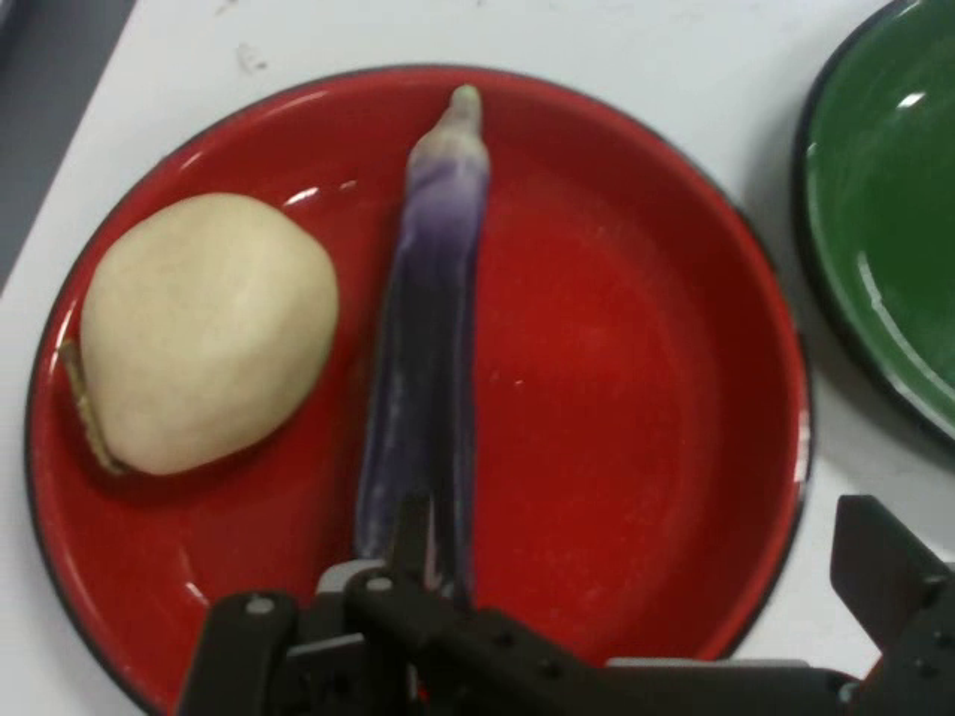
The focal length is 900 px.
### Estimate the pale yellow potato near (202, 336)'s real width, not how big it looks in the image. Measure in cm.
Roughly 8.5 centimeters.

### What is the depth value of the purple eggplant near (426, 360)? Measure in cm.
Roughly 27.7 centimeters.

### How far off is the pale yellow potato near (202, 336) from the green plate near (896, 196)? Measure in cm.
Roughly 24.8 centimeters.

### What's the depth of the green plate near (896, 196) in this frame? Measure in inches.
Roughly 13.1 inches.

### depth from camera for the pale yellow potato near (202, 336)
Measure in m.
Roughly 0.257 meters.

